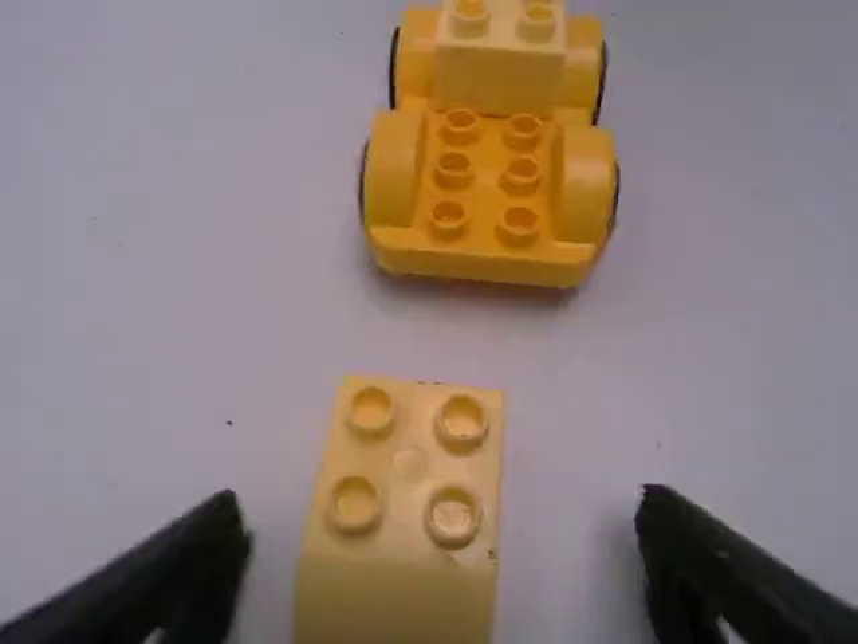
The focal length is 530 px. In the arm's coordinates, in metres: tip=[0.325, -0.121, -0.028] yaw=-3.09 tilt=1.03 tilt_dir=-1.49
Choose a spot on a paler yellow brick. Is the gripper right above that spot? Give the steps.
Paler yellow brick: pixel (503, 65)
Where the gripper would land: (443, 517)
Gap right in the image ≈ 0.017 m
Gap up in the image ≈ 0.101 m
Image right, in the arm's axes = (cos(yaw), sin(yaw)) = (cos(-3.09), sin(-3.09)) = (-0.999, -0.052)
Image up, in the arm's axes = (-sin(yaw), cos(yaw)) = (0.052, -0.999)
Move = gap right · image right + gap up · image up = 0.017 · (-0.999, -0.052) + 0.101 · (0.052, -0.999) = (-0.012, -0.102) m
Target = tip + move = (0.325, -0.121) + (-0.012, -0.102) = (0.313, -0.223) m
Distance to move = √((-0.012)² + (-0.102)²) = 0.103 m
Lined up (within 0.02 m)? 0.103 ≥ 0.02, so no
